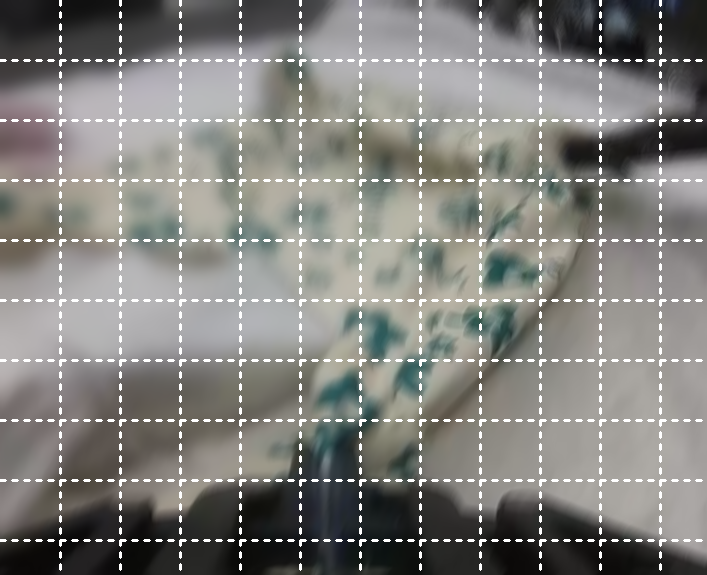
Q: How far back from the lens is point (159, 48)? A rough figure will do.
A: Point (159, 48) sits about 735 mm away.
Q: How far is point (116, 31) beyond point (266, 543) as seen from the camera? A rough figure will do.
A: By about 762 mm.
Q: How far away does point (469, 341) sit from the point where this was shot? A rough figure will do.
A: It's roughly 230 mm from the lens.
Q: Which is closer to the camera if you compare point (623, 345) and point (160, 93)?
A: It looks like point (623, 345) is nearer.
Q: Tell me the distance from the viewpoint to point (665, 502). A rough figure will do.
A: Close to 195 mm.
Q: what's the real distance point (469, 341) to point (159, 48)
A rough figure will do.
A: About 685 mm, straight-line.
